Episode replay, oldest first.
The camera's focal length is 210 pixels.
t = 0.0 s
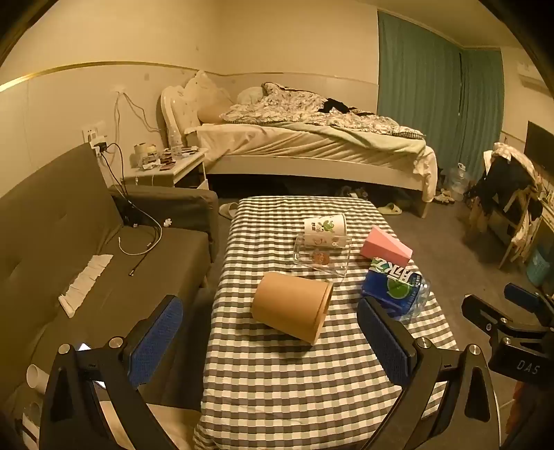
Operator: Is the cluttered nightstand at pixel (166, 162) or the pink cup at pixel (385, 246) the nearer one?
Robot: the pink cup
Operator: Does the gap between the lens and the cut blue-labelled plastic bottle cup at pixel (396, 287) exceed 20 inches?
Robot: no
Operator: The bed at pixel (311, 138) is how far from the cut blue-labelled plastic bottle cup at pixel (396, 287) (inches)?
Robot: 51 inches
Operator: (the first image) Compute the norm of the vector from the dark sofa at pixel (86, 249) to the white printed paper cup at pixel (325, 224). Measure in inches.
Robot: 36 inches
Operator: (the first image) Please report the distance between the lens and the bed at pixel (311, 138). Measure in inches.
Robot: 52 inches
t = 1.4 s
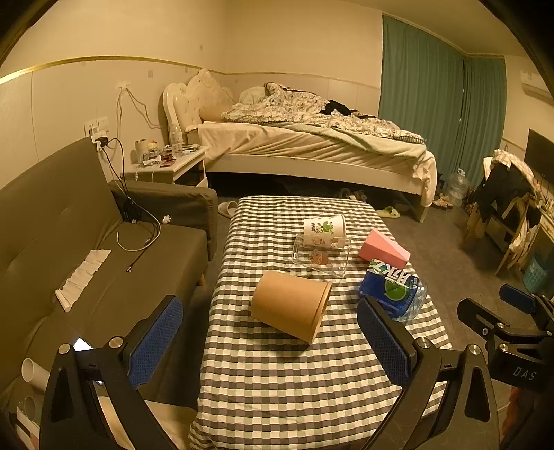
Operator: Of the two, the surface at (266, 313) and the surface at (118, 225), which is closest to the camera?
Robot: the surface at (266, 313)
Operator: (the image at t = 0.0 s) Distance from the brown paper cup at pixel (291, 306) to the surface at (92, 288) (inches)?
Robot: 29 inches
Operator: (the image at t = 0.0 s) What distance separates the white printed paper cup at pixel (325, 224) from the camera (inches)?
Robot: 16 inches
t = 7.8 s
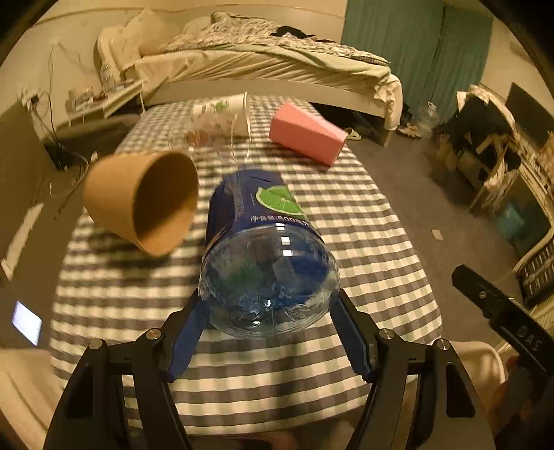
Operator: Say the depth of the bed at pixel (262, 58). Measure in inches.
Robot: 38 inches
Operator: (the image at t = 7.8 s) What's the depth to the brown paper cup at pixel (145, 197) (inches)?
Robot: 8 inches
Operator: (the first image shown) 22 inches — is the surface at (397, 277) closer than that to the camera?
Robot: yes
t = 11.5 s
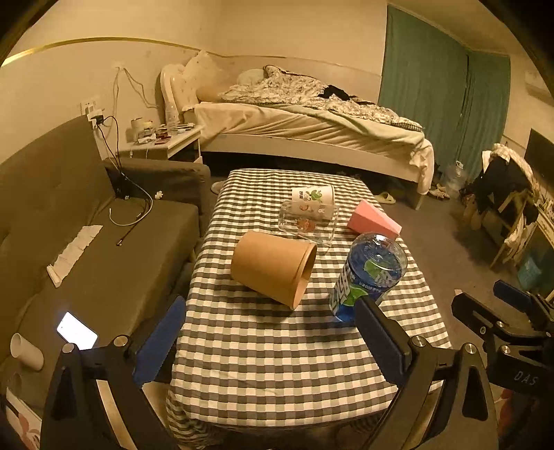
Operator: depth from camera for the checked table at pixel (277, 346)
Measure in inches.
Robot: 9 inches
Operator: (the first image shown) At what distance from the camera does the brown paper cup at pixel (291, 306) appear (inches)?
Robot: 9 inches
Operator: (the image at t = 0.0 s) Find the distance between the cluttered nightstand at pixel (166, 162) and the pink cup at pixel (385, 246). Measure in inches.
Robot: 46 inches
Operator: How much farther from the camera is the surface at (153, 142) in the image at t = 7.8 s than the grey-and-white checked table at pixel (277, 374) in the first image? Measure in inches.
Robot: 2 inches
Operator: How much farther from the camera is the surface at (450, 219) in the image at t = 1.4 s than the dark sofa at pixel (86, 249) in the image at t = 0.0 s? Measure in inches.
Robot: 40 inches
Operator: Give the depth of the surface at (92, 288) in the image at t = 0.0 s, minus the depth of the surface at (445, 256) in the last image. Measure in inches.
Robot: -23 inches
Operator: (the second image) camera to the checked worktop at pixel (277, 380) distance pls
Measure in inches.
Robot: 9 inches
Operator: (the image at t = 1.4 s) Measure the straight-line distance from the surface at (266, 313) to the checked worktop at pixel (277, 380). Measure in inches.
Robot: 4 inches
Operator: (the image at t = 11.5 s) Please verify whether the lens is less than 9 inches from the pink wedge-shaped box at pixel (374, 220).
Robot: no
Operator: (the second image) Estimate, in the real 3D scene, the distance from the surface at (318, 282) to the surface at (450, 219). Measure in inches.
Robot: 92 inches
